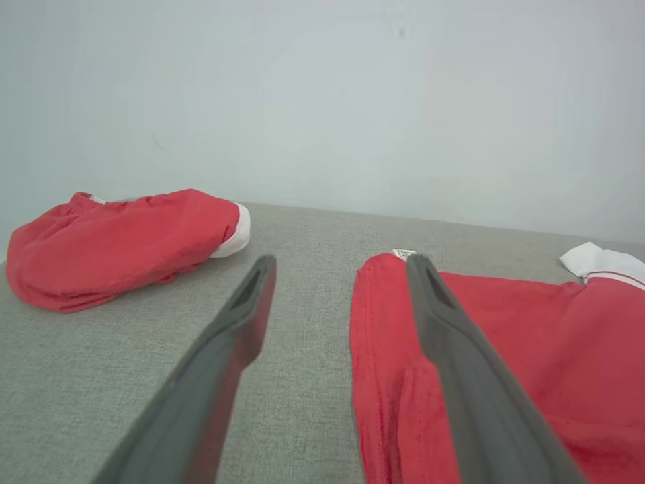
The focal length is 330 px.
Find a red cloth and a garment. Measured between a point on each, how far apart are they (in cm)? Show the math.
Red cloth: pixel (97, 249), depth ≈ 25.8 cm
Garment: pixel (631, 350), depth ≈ 26.9 cm
Offset in the image plane ≈ 45.3 cm
Depth offset = 26.9 - 25.8 = 1.1 cm
Straight-line distance = √(offset in the image plane² + depth offset²) = √(45.3² + 1.1²) = 45.3 cm
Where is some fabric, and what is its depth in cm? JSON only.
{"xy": [33, 380], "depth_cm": 20.3}
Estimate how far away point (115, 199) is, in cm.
64.2
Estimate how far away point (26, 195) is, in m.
0.636
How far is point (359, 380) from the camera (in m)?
0.220
